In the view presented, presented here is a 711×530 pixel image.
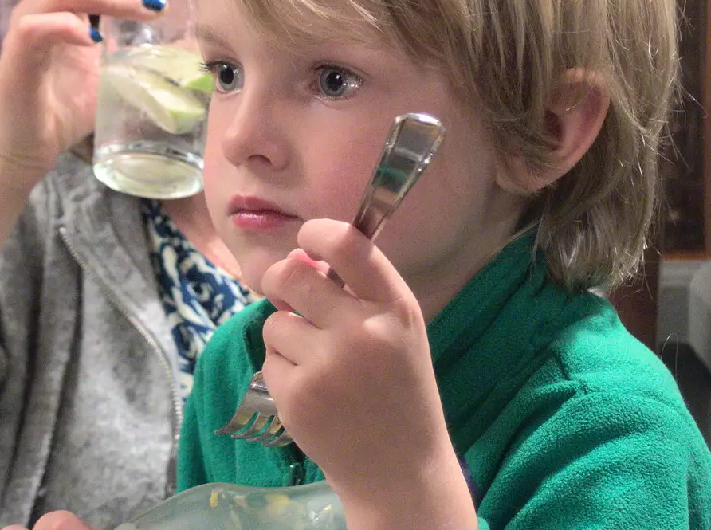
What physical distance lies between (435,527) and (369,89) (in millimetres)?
243

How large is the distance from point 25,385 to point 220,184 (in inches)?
24.5

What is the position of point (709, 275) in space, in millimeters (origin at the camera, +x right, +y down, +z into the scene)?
(422, 12, 1455)

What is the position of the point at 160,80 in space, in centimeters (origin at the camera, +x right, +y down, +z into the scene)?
(-18, -17, 106)

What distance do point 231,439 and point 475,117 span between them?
0.34 meters

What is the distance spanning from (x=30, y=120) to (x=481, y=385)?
1.80 ft

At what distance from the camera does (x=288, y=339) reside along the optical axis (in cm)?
56

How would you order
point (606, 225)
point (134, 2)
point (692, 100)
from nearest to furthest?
point (606, 225) < point (134, 2) < point (692, 100)

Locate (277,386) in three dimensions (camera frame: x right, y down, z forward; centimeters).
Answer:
(-4, 6, 57)

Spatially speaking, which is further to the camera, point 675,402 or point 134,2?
point 134,2

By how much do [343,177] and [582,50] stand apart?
18 centimetres

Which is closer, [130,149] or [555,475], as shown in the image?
[555,475]

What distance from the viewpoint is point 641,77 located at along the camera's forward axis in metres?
0.76

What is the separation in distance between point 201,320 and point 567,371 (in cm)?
60

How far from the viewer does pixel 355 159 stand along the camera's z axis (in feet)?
2.13

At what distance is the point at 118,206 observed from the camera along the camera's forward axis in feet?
4.10

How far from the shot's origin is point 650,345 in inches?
58.2

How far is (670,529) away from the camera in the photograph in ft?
2.08

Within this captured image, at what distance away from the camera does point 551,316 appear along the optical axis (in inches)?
29.2

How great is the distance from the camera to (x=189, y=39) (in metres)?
1.04

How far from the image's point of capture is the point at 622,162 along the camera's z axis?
0.78 meters

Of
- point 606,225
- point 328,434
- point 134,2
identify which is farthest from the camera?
point 134,2

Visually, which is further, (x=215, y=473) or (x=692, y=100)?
(x=692, y=100)
